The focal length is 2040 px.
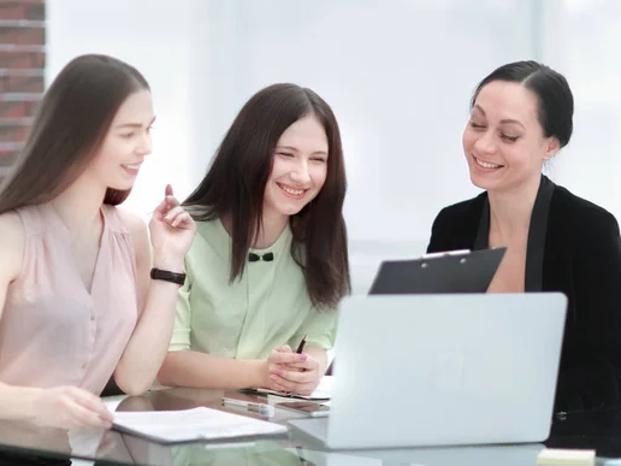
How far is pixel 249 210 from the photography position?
16.4 ft

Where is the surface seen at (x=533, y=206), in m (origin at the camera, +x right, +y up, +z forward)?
(0.54, 0.06, 4.97)

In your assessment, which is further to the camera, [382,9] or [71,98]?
[382,9]

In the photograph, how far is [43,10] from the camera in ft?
25.8

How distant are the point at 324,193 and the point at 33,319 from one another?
123cm

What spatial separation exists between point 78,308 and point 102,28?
5524 mm

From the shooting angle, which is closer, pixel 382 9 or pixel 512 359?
pixel 512 359

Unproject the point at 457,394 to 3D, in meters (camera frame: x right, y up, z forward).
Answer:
(0.24, -0.27, 3.38)

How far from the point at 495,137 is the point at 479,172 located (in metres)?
0.10

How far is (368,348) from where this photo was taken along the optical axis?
3.25m

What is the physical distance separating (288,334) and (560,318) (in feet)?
5.73

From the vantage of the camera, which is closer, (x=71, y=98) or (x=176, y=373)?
(x=71, y=98)

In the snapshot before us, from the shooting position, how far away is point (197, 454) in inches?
129

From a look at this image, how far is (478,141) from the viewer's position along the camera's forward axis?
4.93 metres

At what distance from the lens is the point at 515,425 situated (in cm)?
349

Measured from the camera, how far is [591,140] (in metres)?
9.50

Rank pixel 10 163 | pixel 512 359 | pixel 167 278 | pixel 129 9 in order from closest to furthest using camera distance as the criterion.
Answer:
pixel 512 359
pixel 167 278
pixel 10 163
pixel 129 9

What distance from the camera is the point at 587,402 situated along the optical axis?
13.9 ft

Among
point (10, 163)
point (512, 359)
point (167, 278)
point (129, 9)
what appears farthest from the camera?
point (129, 9)

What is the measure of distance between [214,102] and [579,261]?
19.6 ft

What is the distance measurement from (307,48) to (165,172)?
0.99 metres

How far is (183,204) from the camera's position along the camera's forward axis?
5.10 m

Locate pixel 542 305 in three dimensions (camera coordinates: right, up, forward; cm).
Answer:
(38, -12, 339)
